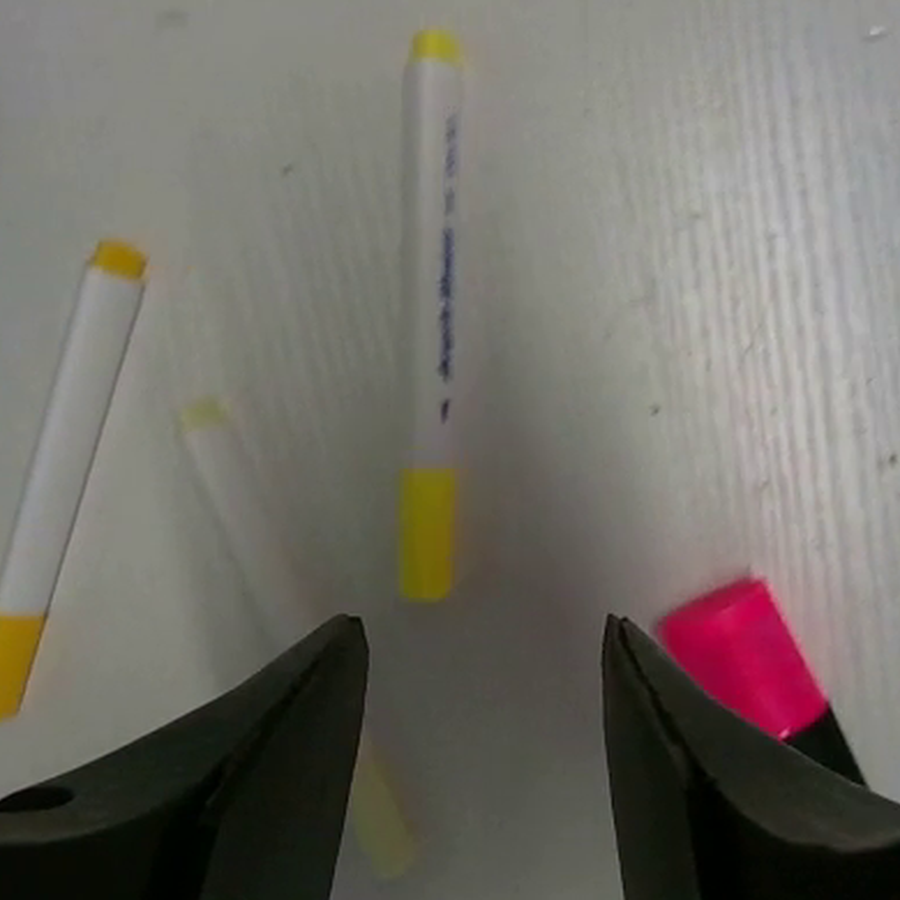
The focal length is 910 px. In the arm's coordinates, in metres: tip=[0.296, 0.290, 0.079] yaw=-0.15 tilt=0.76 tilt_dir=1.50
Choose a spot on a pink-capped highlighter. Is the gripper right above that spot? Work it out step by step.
Pink-capped highlighter: at (751, 665)
Spot straight below the gripper: (515, 573)
Gap right in the picture ≈ 0.053 m
Gap up in the picture ≈ -0.017 m
Picture right, in the arm's axes = (cos(yaw), sin(yaw)) = (cos(-0.15), sin(-0.15)) = (0.989, -0.149)
Picture up, in the arm's axes = (-sin(yaw), cos(yaw)) = (0.149, 0.989)
Move = gap right · picture right + gap up · picture up = 0.053 · (0.989, -0.149) + (-0.017) · (0.149, 0.989) = (0.050, -0.025) m
Target = tip + move = (0.296, 0.290) + (0.050, -0.025) = (0.346, 0.265) m
Distance to move = √(0.050² + (-0.025)²) = 0.056 m
Lined up (within 0.02 m)? 0.056 ≥ 0.02, so no
